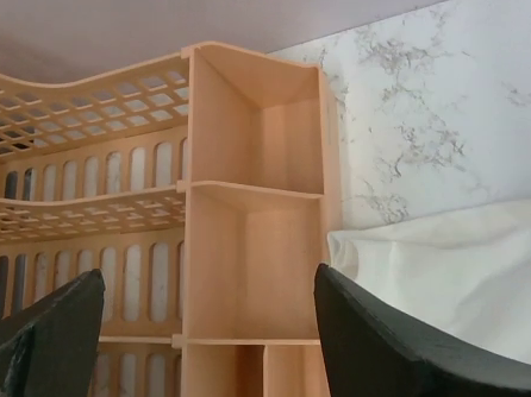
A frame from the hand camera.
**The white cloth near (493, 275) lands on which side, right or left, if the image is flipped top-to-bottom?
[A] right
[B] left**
A

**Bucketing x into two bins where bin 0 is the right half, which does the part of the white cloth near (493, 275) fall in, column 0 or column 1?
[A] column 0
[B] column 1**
A

